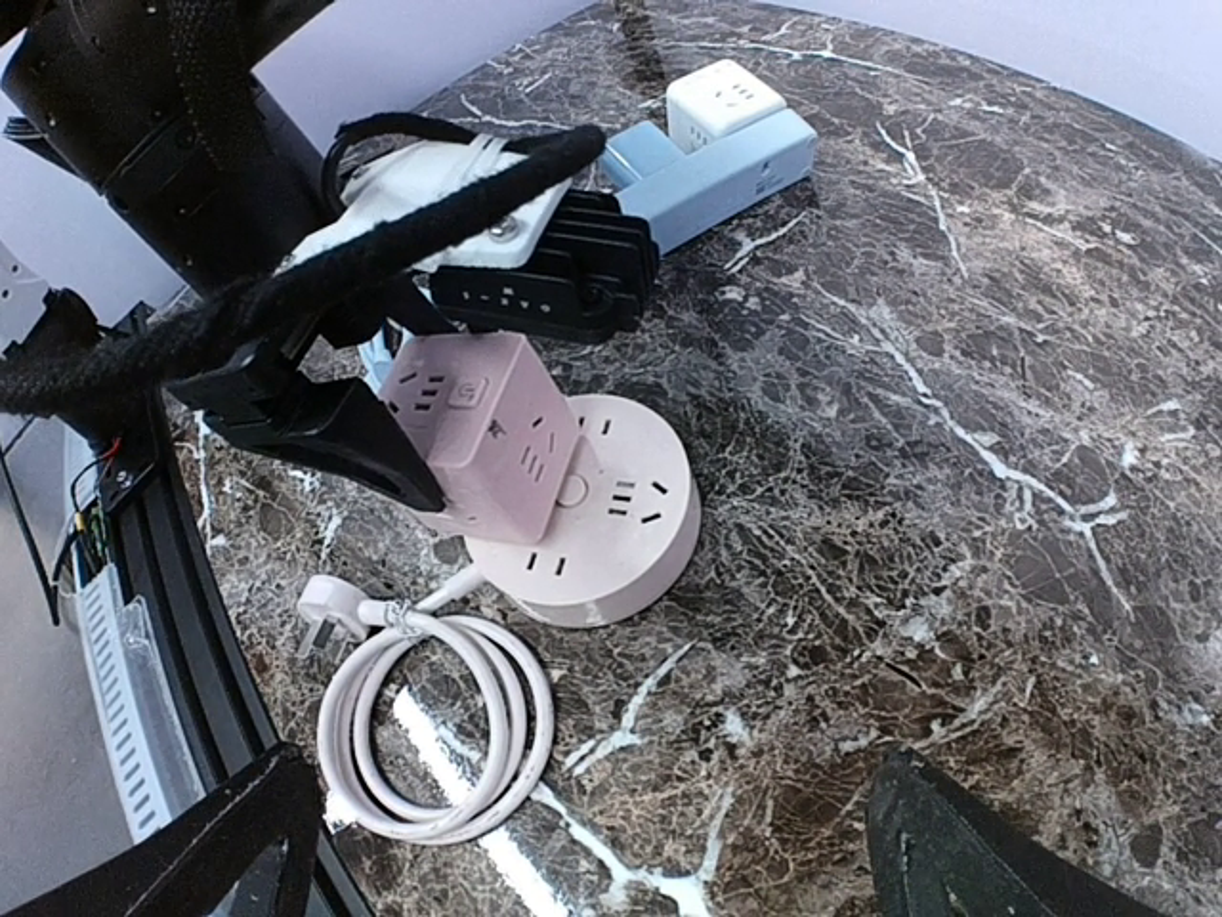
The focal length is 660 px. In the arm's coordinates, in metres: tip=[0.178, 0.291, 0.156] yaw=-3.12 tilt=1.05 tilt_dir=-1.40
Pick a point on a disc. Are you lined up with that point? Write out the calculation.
Disc: at (621, 516)
Going straight down, the gripper lands at: (701, 820)
Error right in the image ≈ -0.021 m
Error up in the image ≈ 0.115 m
Image right, in the arm's axes = (cos(yaw), sin(yaw)) = (cos(-3.12), sin(-3.12)) = (-1.000, -0.022)
Image up, in the arm's axes = (-sin(yaw), cos(yaw)) = (0.022, -1.000)
Move = error right × image right + error up × image up = -0.021 × (-1.000, -0.022) + 0.115 × (0.022, -1.000) = (0.024, -0.115) m
New position = tip + move = (0.178, 0.291) + (0.024, -0.115) = (0.202, 0.176) m
Distance to move = √(0.024² + (-0.115)²) = 0.117 m
Lined up (within 0.02 m)? 0.117 ≥ 0.02, so no
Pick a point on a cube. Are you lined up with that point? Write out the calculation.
Cube: at (474, 430)
Going straight down, the gripper lands at: (701, 820)
Error right in the image ≈ -0.055 m
Error up in the image ≈ 0.118 m
Image right, in the arm's axes = (cos(yaw), sin(yaw)) = (cos(-3.12), sin(-3.12)) = (-1.000, -0.022)
Image up, in the arm's axes = (-sin(yaw), cos(yaw)) = (0.022, -1.000)
Move = error right × image right + error up × image up = -0.055 × (-1.000, -0.022) + 0.118 × (0.022, -1.000) = (0.058, -0.117) m
New position = tip + move = (0.178, 0.291) + (0.058, -0.117) = (0.236, 0.174) m
Distance to move = √(0.058² + (-0.117)²) = 0.131 m
Lined up (within 0.02 m)? 0.131 ≥ 0.02, so no
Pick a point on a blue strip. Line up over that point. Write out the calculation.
Blue strip: at (707, 163)
Going straight down, the gripper lands at: (701, 820)
Error right in the image ≈ 0.040 m
Error up in the image ≈ 0.323 m
Image right, in the arm's axes = (cos(yaw), sin(yaw)) = (cos(-3.12), sin(-3.12)) = (-1.000, -0.022)
Image up, in the arm's axes = (-sin(yaw), cos(yaw)) = (0.022, -1.000)
Move = error right × image right + error up × image up = 0.040 × (-1.000, -0.022) + 0.323 × (0.022, -1.000) = (-0.033, -0.324) m
New position = tip + move = (0.178, 0.291) + (-0.033, -0.324) = (0.145, -0.033) m
Distance to move = √((-0.033)² + (-0.324)²) = 0.326 m
Lined up to begin with (within 0.02 m)? 0.326 ≥ 0.02, so no
